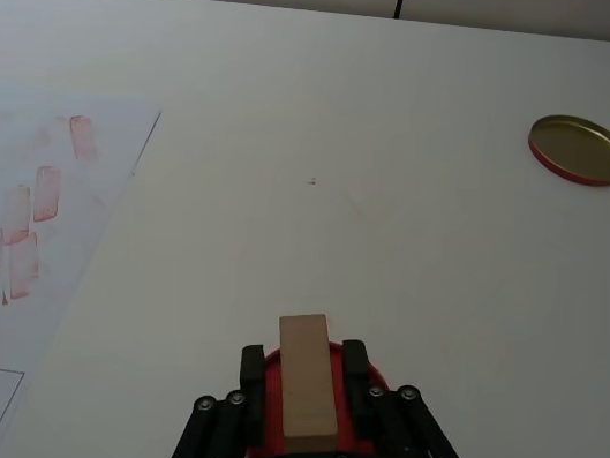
The straight-line distance between point (x=284, y=149) and the stamp @ (x=305, y=398) is 18 centimeters.
Looking through the camera, the stamp @ (x=305, y=398) is about 15 centimeters away.
The scene depth at point (x=284, y=149) is 29 centimeters.
Between point (x=203, y=136) and point (x=151, y=222), the nearer to the camera turns out to be point (x=151, y=222).
Point (x=88, y=180) has a depth from the camera of 26 centimeters.
The depth of point (x=148, y=384) is 20 centimeters.
The camera sees point (x=481, y=373) at a depth of 21 centimeters.
